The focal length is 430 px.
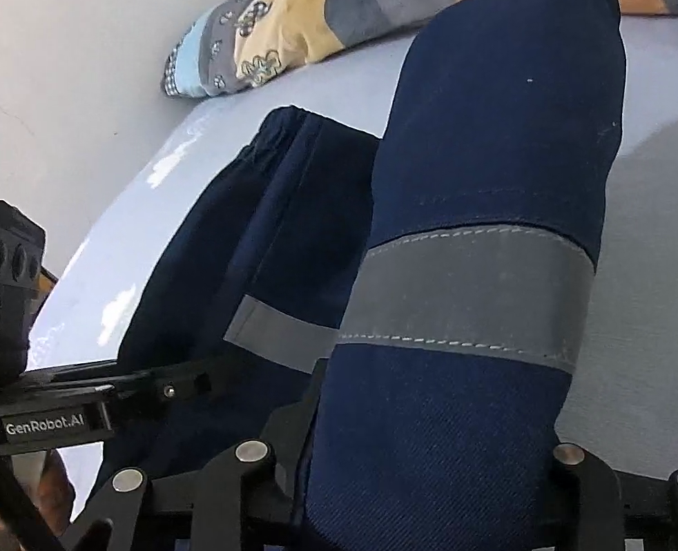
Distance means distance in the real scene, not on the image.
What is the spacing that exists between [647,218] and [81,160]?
1070 millimetres

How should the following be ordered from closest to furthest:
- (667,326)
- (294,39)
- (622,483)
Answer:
1. (622,483)
2. (667,326)
3. (294,39)

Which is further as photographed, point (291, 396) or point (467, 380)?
point (291, 396)

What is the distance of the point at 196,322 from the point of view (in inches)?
7.92

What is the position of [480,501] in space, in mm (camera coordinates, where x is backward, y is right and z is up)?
(-62, 23, -39)

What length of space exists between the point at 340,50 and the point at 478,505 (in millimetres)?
720

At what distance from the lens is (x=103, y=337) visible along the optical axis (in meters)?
0.499

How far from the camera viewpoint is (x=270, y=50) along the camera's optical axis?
68.5cm

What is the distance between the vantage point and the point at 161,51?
94.5 cm

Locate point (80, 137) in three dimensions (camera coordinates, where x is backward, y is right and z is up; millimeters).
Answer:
(-845, -635, 316)

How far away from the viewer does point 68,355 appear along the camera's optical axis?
0.543 metres

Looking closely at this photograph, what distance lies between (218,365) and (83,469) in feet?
1.092

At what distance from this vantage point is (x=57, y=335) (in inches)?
24.33

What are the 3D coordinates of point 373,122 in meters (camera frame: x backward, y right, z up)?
(-0.435, 0.034, 0.164)

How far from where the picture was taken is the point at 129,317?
1.579 ft

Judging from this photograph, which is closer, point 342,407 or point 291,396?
point 342,407

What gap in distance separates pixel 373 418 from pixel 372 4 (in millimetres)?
588

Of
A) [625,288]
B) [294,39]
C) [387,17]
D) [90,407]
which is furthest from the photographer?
[294,39]

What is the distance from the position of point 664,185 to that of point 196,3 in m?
1.221

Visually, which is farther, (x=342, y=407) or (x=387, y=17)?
(x=387, y=17)

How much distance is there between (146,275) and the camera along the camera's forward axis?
0.522 metres

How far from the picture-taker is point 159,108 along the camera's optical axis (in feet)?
3.205
